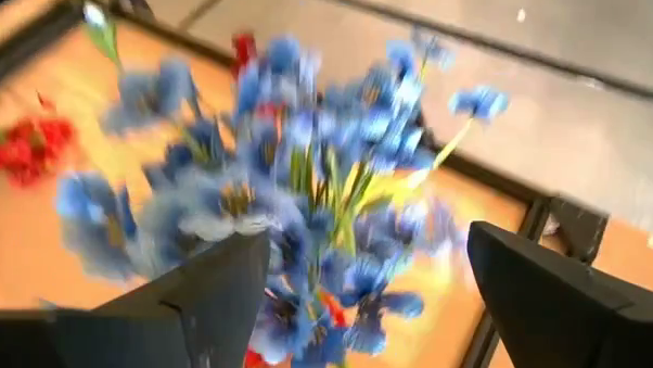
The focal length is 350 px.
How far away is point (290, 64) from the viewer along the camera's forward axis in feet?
0.732

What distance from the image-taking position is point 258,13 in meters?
2.032

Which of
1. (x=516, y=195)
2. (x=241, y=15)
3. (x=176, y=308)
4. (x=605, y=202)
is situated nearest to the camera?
(x=176, y=308)

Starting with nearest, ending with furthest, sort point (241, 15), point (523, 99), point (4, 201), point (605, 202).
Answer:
1. point (4, 201)
2. point (605, 202)
3. point (523, 99)
4. point (241, 15)

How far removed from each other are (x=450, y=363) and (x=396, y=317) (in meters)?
0.069

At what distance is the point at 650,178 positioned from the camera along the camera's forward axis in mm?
1271

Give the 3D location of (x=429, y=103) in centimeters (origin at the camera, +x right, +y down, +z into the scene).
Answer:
(44.6, -35.0, 152.8)

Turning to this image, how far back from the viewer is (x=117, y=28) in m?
0.688

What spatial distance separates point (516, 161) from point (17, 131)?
1450mm

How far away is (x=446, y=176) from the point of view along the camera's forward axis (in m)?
0.460

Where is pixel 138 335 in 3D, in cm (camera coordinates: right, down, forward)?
(-2.5, 2.0, 4.8)

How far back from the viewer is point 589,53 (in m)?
1.585

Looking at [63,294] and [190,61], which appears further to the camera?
[190,61]

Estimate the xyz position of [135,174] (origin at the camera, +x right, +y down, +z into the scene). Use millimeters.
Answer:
(-279, -14, 518)

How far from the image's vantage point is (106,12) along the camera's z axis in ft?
2.251

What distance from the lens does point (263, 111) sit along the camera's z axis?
226mm

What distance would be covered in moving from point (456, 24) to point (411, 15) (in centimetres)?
23.6

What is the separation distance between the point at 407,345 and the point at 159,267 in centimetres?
26.8

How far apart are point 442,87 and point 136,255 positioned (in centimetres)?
156.0

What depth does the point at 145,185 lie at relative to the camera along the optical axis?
50.5 centimetres

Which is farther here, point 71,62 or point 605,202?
point 605,202

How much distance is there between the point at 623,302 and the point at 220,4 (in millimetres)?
2427

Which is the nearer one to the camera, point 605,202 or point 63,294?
point 63,294
